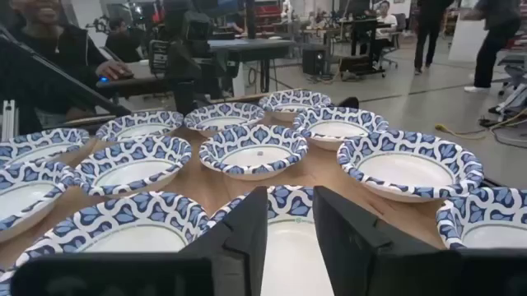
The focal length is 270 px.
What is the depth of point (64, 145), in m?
0.554
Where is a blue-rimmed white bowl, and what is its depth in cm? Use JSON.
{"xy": [216, 117], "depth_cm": 65.5}
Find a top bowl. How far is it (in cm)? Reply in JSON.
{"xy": [152, 122], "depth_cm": 65.3}
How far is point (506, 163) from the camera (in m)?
1.829
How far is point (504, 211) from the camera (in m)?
0.309
